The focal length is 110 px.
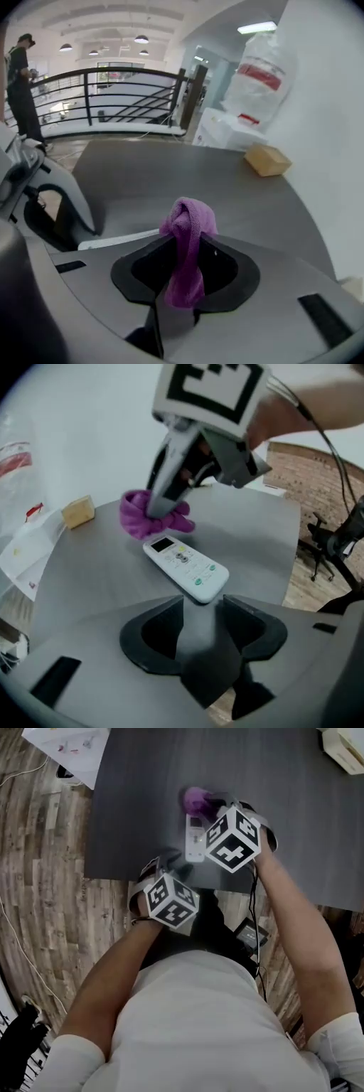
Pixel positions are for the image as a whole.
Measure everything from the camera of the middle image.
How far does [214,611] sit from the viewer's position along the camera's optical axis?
10.0 cm

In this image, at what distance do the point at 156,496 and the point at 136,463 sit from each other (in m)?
0.66

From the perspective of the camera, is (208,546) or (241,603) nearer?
(241,603)

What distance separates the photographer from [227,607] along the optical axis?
0.282ft

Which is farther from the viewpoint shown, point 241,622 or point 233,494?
point 233,494

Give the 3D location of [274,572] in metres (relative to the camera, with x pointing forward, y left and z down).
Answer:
(0.121, -0.134, 0.041)

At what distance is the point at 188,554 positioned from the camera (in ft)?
0.46

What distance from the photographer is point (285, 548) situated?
155 mm

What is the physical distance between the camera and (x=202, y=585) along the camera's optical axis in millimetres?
107

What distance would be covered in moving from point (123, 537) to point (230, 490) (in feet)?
2.19

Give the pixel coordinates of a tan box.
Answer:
(78,512)

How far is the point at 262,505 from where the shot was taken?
35.1 cm

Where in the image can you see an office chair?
[348, 531]

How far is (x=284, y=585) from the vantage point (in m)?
0.10

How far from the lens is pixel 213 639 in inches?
3.11

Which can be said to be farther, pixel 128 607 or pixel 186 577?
pixel 186 577

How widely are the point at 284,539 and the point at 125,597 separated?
0.31 meters

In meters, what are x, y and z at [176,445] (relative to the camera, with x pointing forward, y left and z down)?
(0.072, 0.008, -0.085)

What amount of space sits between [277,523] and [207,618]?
31.6cm
